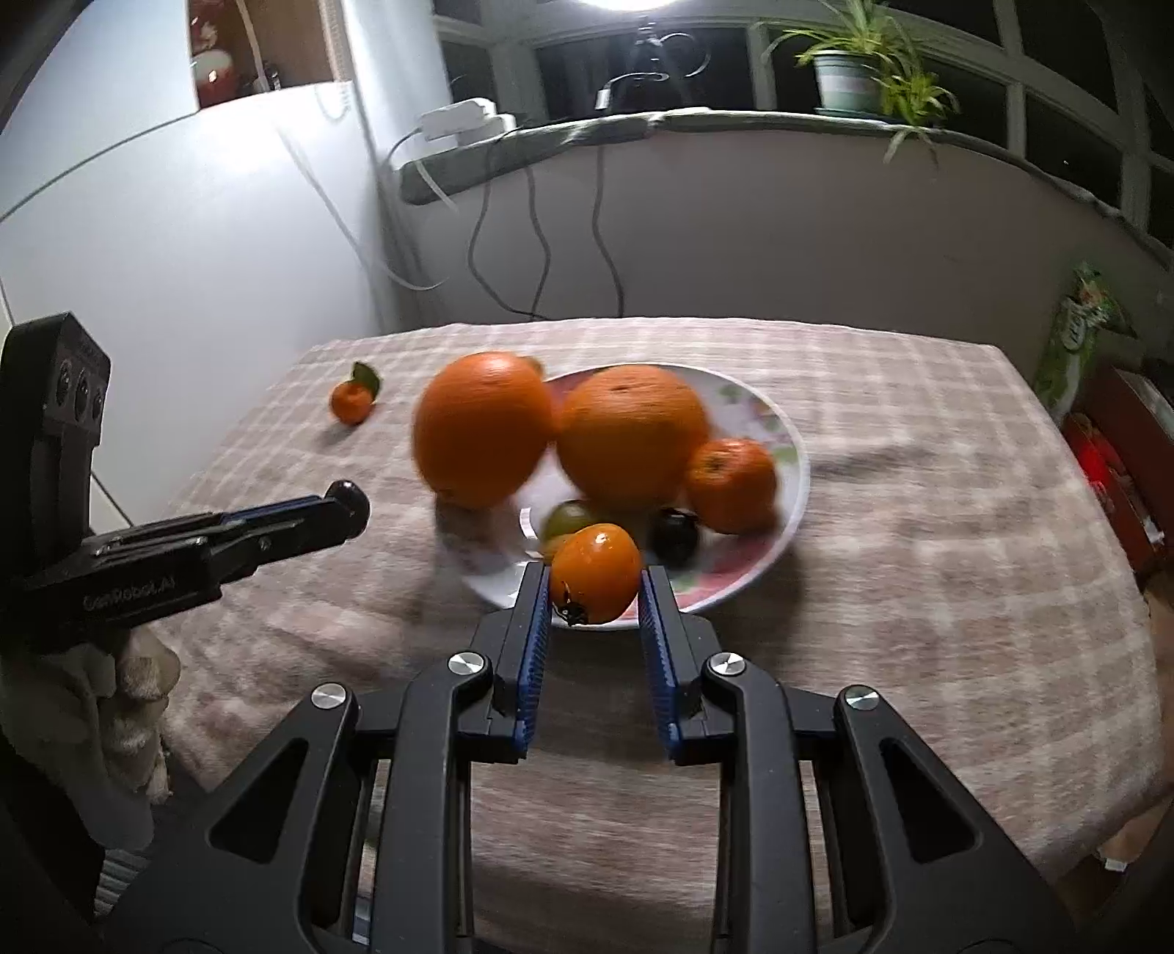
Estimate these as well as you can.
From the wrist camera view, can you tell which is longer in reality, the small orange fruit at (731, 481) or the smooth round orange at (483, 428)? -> smooth round orange
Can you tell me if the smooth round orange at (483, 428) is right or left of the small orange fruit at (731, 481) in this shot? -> left
